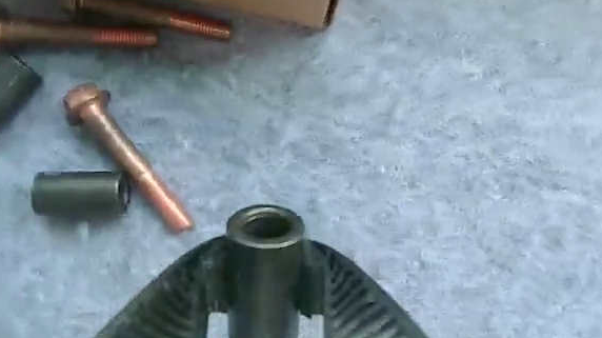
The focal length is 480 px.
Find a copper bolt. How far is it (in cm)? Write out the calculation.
Pixel: (85, 102)
Edges: (72, 90), (185, 209)
Size in the image = sqrt((185 - 72)^2 + (209 - 90)^2) = 164 px
True size: about 6.6 cm
Distance from the camera = focal length * true size / size in the image = 480 * 6.6 / 164 = 19.3 cm
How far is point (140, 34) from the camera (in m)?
0.210
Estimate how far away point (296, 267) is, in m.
0.113
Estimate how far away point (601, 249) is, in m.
0.214
